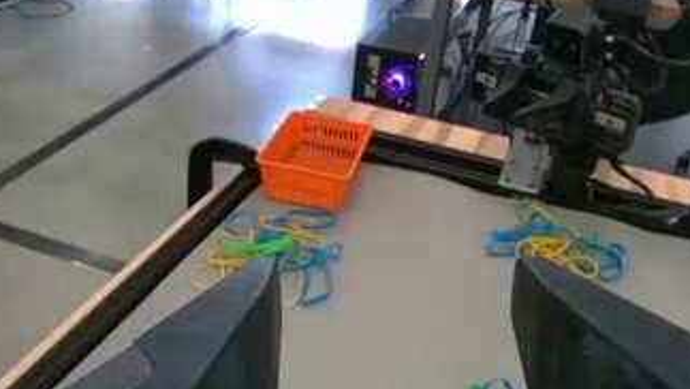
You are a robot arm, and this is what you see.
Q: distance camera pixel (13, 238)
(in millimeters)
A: 1995mm.
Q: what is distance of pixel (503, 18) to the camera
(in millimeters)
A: Somewhere near 2587mm.
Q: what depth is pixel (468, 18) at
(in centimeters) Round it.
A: Approximately 251cm.
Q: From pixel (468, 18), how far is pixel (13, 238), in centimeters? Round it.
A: Just about 169cm.
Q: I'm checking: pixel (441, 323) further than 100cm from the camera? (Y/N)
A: N
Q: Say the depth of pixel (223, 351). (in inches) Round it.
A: Looks like 3in.
